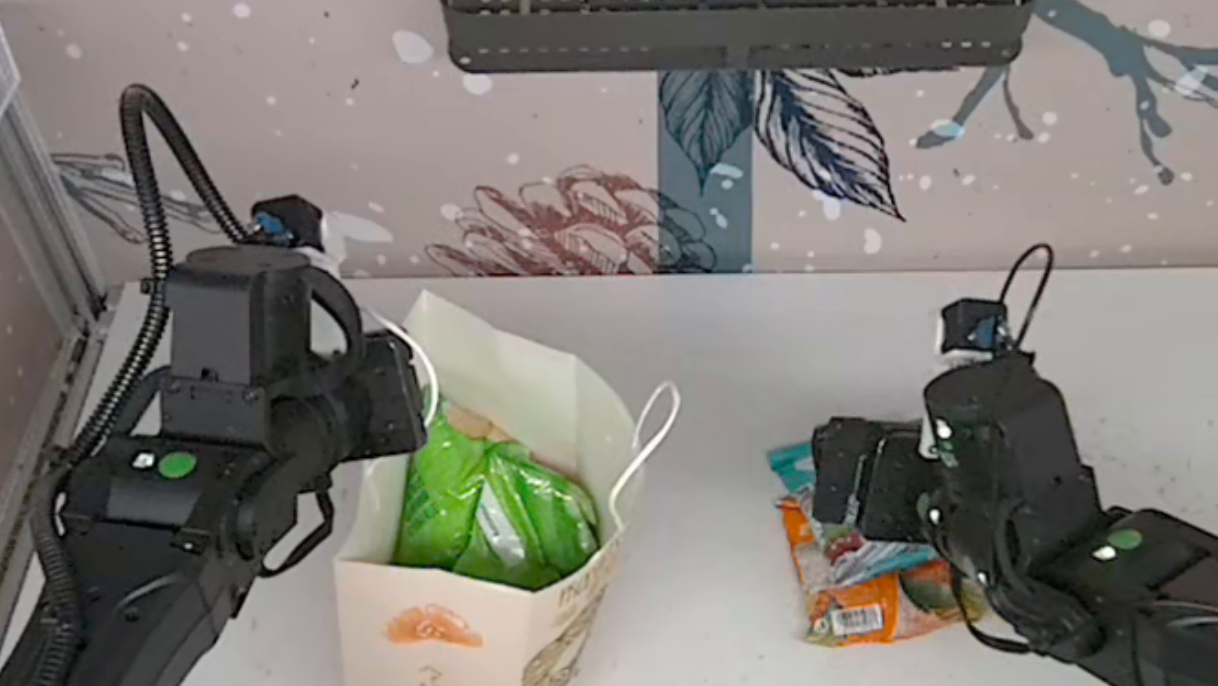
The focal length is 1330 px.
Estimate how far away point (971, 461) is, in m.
0.665
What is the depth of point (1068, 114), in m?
1.143
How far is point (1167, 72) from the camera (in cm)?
111.0
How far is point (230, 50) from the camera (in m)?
1.083
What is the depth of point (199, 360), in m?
0.602
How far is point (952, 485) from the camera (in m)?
0.680
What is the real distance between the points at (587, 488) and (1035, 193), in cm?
55.0
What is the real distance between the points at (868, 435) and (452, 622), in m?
0.264
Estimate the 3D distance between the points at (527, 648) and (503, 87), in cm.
53.9
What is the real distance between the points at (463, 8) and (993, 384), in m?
0.489
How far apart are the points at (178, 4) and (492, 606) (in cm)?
60.4
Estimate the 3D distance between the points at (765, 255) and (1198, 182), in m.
0.392
